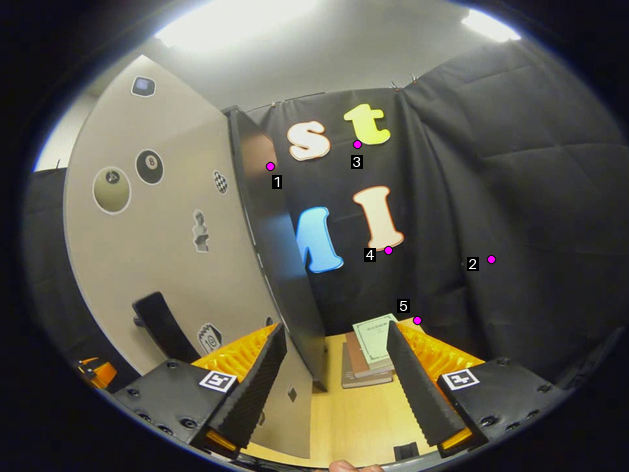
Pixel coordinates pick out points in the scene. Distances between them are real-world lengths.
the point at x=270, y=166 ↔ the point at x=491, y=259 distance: 0.874 m
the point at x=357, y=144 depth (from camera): 0.866 m
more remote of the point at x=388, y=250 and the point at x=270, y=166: the point at x=388, y=250
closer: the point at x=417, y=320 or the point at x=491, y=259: the point at x=491, y=259
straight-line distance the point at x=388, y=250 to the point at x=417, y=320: 0.445 m
